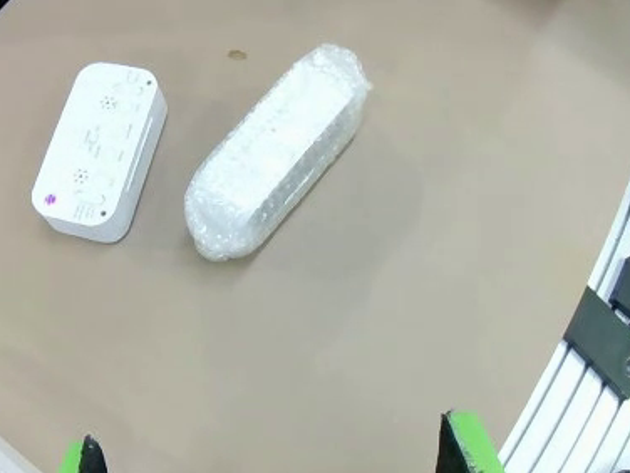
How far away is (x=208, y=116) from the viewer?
0.497 m

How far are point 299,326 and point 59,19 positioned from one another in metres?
0.366

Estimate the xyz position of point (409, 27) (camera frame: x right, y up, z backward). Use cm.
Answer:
(9.0, 19.1, -53.5)

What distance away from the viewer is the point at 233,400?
1.420ft

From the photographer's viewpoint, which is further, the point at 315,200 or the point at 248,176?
the point at 315,200

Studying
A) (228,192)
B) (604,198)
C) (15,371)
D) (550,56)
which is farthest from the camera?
(550,56)

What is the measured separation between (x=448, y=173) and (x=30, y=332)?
361mm

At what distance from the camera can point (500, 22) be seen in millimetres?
545

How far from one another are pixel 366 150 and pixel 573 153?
0.627 feet

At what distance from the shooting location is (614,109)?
527mm

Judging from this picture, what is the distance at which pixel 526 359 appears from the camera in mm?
456

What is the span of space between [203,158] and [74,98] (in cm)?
11.6

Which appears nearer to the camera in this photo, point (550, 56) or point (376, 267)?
point (376, 267)

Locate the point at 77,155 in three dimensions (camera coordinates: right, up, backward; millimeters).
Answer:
(-177, 63, -430)

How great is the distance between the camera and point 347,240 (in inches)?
18.63

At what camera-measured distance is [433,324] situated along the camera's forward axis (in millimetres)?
459

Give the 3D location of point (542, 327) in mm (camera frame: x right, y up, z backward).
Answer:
(185, -71, -464)

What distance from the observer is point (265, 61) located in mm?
515

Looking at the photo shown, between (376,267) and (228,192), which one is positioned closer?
(228,192)

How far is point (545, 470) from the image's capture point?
0.572 metres

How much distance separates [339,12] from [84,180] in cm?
27.7

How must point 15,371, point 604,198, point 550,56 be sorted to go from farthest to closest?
1. point 550,56
2. point 604,198
3. point 15,371

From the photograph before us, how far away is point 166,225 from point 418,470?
270 mm
